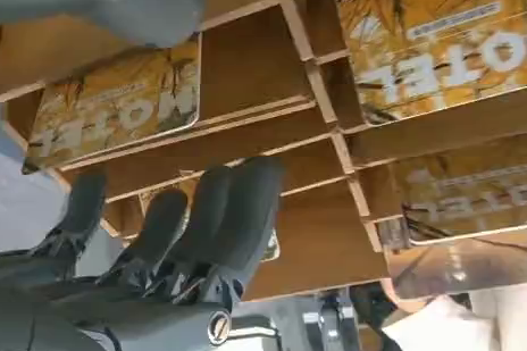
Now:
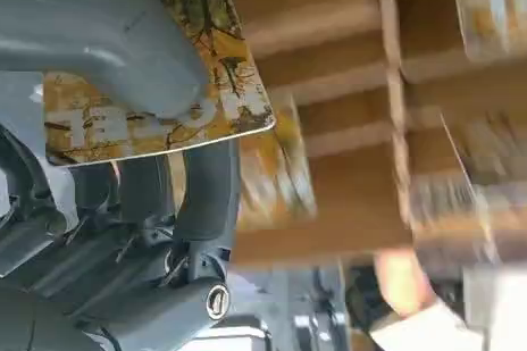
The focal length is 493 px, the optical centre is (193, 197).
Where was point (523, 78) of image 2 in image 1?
[441, 127]
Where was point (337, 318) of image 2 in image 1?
[345, 313]
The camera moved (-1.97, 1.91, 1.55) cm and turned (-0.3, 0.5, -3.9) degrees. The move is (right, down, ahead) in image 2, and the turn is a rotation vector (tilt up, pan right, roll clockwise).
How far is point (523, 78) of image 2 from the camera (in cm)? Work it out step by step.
In image 1: (441, 127)
Lens distortion: small
Corrected for the turn = (441, 127) rotated by (0.3, -0.5, 3.9) degrees = (440, 142)
Disparity in x = 440 - 523 = -83 px
Pixels from centre = 440 - 193 = 247 px
Depth = (focal length * move right - pixels from centre * move ahead) / disparity = (493 * (-1.97) - 247 * 1.55) / (-83) = (-971.21 - 382.85) / (-83) = -1354.06 / (-83) = 16.3 cm
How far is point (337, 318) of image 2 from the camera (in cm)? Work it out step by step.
In image 1: (345, 313)
Lens distortion: small
Corrected for the turn = (345, 313) rotated by (0.3, -0.5, 3.9) degrees = (332, 320)
Disparity in x = 332 - 337 = -5 px, too small to triangulate
Estimated depth: about 218.7 cm
